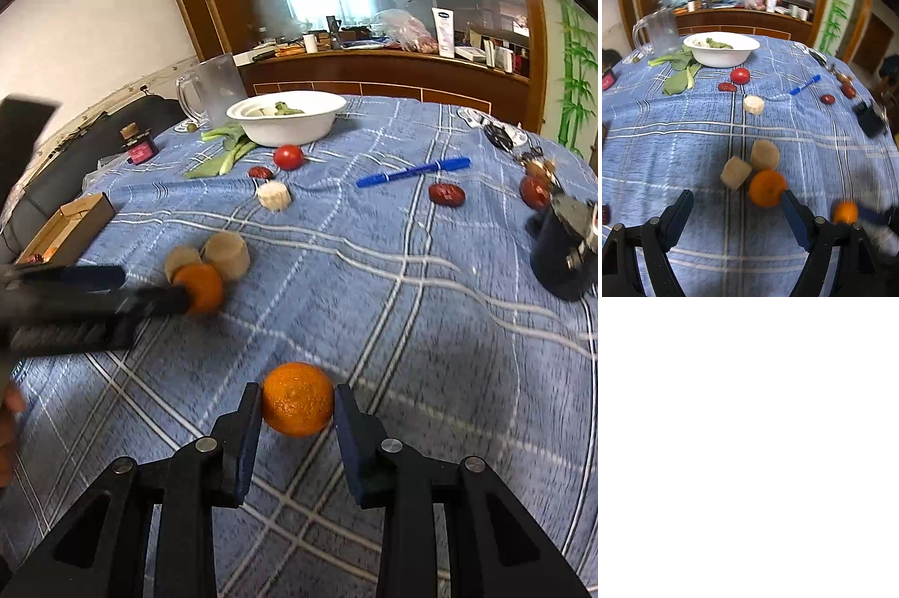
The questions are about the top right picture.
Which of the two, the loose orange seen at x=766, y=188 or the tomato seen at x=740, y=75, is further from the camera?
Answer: The tomato
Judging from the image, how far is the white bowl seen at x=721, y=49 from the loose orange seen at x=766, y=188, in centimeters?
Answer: Approximately 22 cm
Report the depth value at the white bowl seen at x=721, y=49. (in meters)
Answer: Approximately 0.18 m
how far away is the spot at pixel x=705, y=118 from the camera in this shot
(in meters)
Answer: Approximately 0.18 m
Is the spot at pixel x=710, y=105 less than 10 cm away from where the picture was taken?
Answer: No
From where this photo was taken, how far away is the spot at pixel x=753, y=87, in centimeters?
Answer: Approximately 22 cm
